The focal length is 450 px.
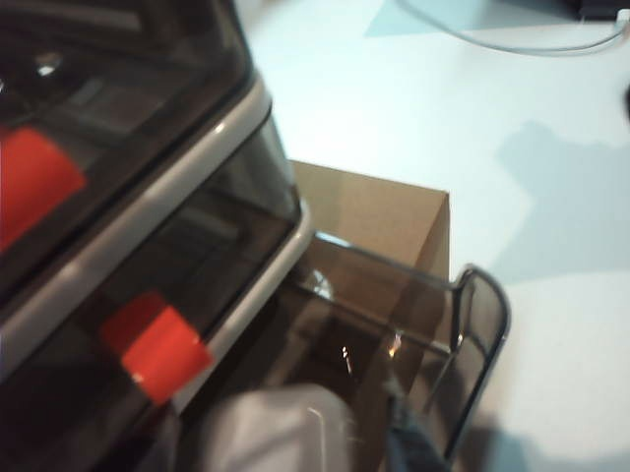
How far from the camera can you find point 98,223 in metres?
0.089

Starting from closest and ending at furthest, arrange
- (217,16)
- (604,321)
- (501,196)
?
(217,16) → (604,321) → (501,196)

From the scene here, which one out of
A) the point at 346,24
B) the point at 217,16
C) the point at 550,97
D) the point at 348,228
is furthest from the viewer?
the point at 346,24

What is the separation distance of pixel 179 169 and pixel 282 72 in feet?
1.361

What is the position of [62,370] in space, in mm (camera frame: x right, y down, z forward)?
(-55, 28, 95)

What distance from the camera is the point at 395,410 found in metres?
0.091

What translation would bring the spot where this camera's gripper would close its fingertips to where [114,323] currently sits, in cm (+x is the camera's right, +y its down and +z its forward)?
(-3.8, -1.9, 0.6)

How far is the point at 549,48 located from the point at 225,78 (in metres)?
0.408

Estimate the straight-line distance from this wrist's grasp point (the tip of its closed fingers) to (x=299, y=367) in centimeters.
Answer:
7.5

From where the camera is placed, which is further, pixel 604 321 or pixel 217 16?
pixel 604 321

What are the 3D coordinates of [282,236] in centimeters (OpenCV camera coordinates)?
(-1.4, 0.0, 14.8)

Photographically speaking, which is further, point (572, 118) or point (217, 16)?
point (572, 118)

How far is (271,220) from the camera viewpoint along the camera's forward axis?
14.0cm

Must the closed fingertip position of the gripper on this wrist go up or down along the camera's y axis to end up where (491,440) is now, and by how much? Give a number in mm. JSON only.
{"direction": "down", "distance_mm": 62}

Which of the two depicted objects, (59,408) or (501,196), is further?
(501,196)

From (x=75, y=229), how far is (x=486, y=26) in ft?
1.577

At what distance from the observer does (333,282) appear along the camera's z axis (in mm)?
189

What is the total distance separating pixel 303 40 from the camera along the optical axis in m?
0.515

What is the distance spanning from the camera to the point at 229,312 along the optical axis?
0.134 meters

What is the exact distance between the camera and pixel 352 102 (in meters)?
0.421

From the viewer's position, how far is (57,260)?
3.33 inches

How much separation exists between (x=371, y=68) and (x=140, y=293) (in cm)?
40.2

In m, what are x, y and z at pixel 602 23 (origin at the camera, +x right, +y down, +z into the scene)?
(0.263, -0.202, 0.421)

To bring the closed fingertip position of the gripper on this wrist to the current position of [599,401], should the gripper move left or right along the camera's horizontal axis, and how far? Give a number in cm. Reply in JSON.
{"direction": "right", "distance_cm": 14.6}

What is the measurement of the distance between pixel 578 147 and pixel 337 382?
273 mm

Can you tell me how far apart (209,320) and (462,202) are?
0.236 metres

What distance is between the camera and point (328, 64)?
1.551 feet
